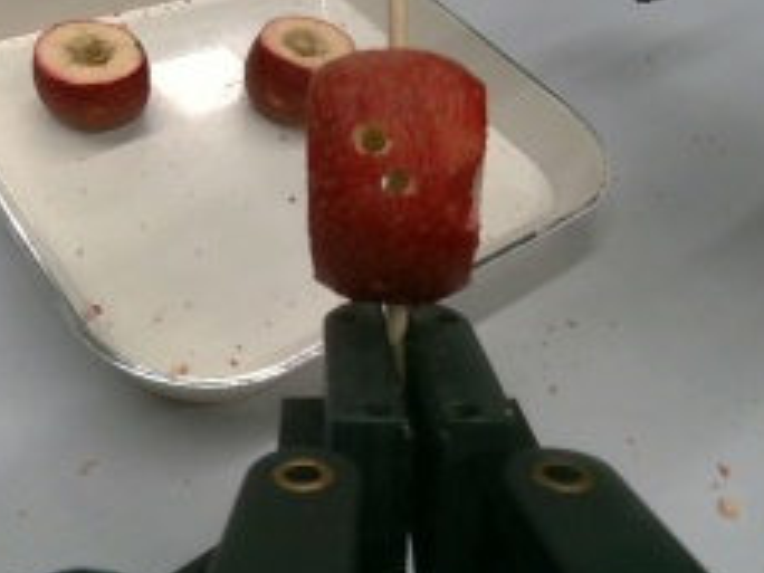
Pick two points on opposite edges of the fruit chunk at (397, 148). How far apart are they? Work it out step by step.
Actual size ≈ 2.7 cm
Opposite edges: (397, 51), (397, 303)
Size in the image = 303 - 51 = 252 px
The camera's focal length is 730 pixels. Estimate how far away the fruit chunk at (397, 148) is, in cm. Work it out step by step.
Depth = focal length · actual size / size in the image = 730 · 2.7 / 252 = 7.8 cm
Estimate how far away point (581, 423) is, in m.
0.17
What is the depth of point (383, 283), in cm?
8.3
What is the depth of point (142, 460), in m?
0.14
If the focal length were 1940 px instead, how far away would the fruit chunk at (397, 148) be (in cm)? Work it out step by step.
Depth = focal length · actual size / size in the image = 1940 · 2.7 / 252 = 20.8 cm
